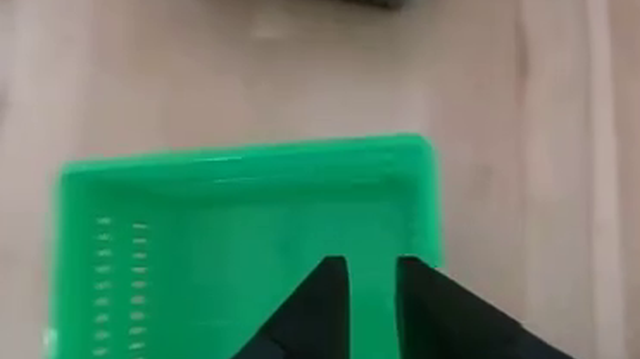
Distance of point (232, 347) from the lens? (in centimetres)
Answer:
Roughly 27.1 cm from the viewpoint.
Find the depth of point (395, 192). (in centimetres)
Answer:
It's 26.7 cm away.
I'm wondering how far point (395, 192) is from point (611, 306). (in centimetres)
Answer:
Straight line: 11.7 cm.
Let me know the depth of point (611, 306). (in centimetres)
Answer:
Roughly 26.1 cm.
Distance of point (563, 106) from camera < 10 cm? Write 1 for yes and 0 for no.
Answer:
0
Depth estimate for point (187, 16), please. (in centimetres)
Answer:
Around 31.7 cm.
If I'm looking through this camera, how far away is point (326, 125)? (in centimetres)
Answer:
It's about 29.5 cm away.
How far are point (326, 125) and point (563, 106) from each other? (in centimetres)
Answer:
About 12.2 cm, straight-line.
